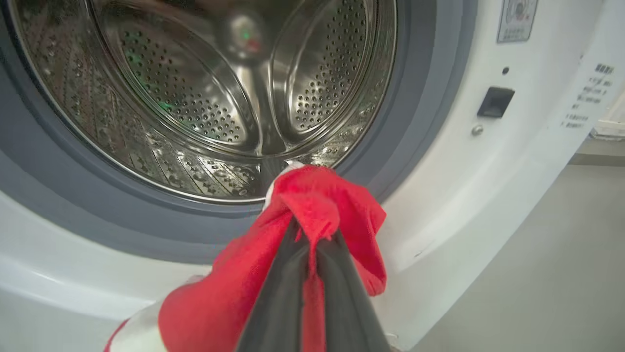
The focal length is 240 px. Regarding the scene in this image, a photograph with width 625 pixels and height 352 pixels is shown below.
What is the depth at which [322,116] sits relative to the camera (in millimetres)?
502

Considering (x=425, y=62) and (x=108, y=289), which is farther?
(x=108, y=289)

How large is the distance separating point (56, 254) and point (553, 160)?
17.43 inches

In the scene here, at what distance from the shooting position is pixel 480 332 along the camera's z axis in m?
0.487

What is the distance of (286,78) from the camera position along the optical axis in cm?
46.2

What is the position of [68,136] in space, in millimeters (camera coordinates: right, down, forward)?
(-220, -30, 206)

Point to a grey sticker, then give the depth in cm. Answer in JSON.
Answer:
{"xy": [517, 19], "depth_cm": 14.4}

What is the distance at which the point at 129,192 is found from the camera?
0.235 meters

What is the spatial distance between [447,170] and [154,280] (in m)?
0.305

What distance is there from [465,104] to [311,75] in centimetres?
33.8

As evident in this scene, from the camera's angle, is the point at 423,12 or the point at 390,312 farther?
the point at 390,312

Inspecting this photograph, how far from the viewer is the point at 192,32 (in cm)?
41.0

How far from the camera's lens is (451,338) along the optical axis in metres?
0.473

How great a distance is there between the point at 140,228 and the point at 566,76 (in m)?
0.354

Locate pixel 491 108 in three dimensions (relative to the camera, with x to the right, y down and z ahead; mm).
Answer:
(138, -46, 178)

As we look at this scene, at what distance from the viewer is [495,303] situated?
54.5cm

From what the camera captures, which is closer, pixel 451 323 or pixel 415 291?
pixel 415 291

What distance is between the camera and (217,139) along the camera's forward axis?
20.20 inches
